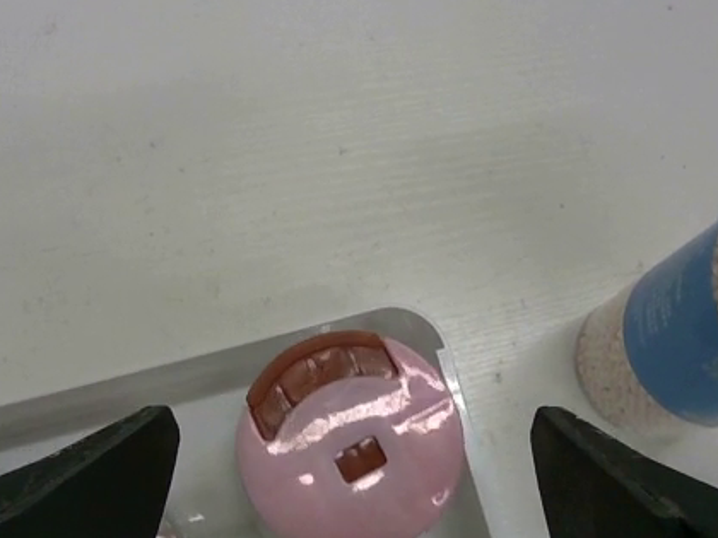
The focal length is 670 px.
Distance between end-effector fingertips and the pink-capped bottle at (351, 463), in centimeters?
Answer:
1.7 centimetres
